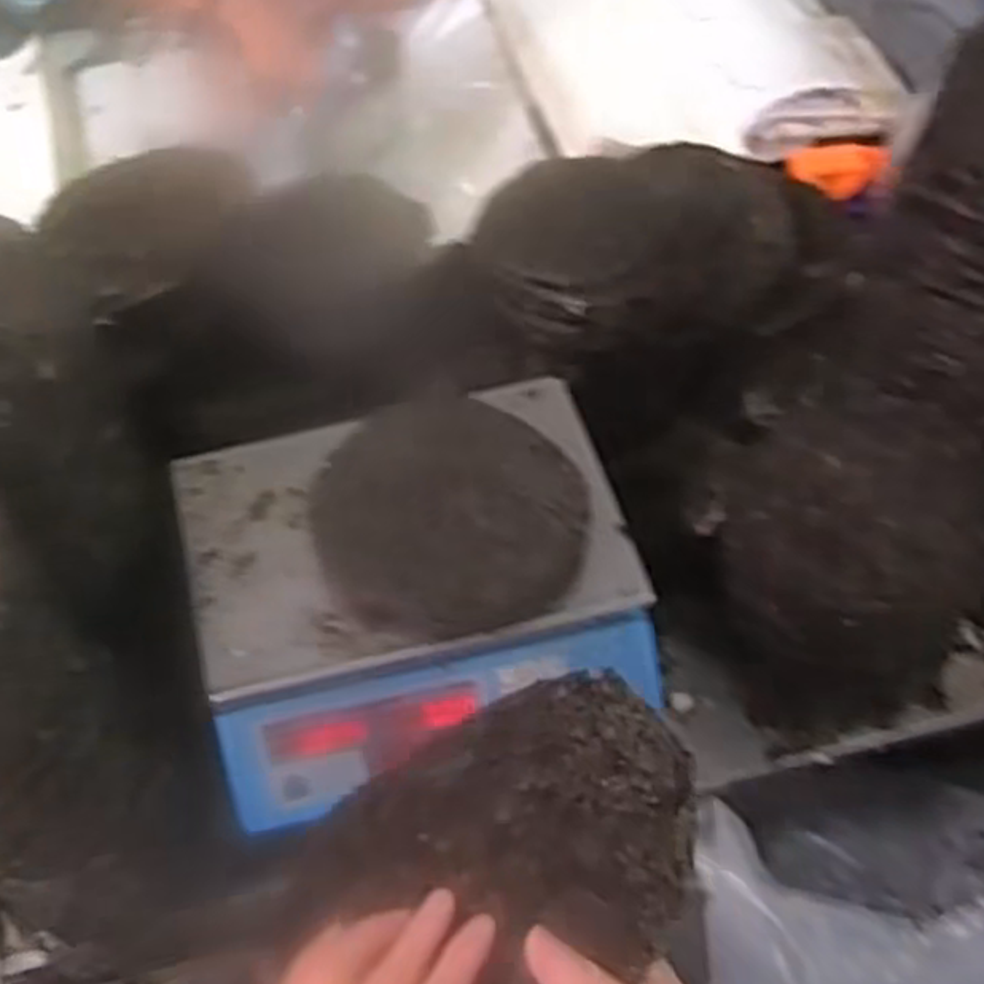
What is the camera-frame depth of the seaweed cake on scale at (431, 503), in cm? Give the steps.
Edges: (306, 516), (590, 516)
Real size across the line of sight ≈ 21.7 cm
Size in the image = 590 - 306 = 284 px
Focal length ≈ 1080 px
Distance from the camera = focal length * real size / size in the image = 1080 * 21.7 / 284 = 82.5 cm
